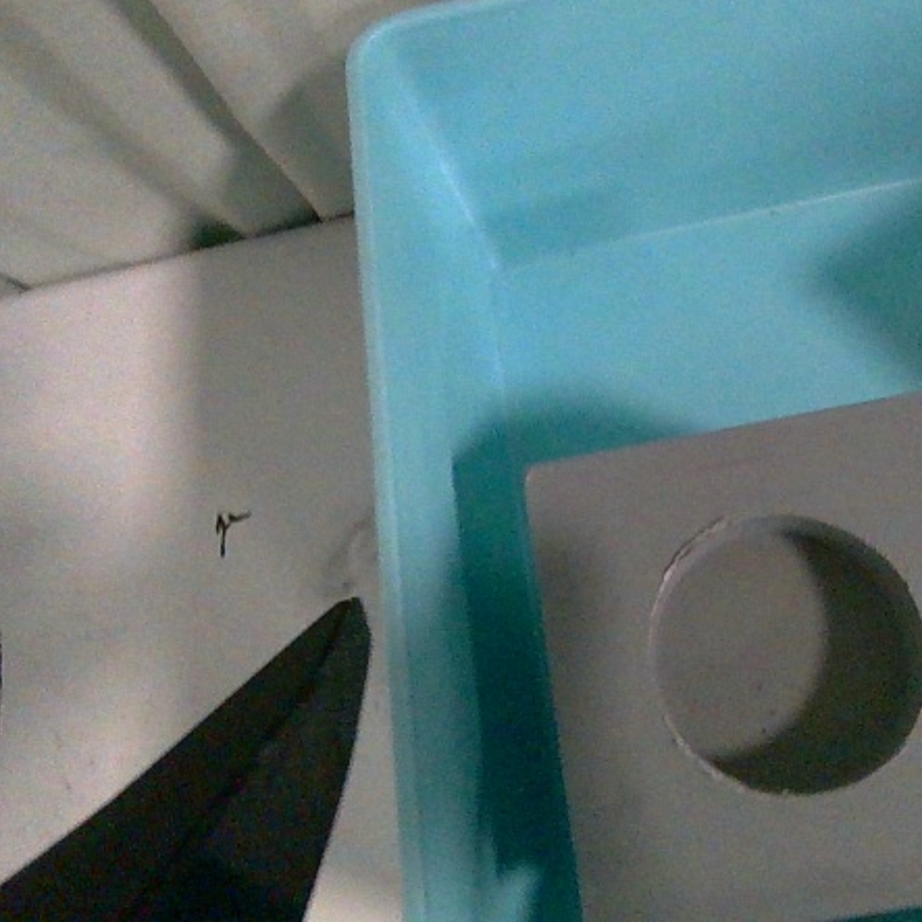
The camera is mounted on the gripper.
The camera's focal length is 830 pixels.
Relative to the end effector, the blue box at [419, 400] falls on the left.
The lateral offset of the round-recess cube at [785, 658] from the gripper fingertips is 3.2 centimeters right.
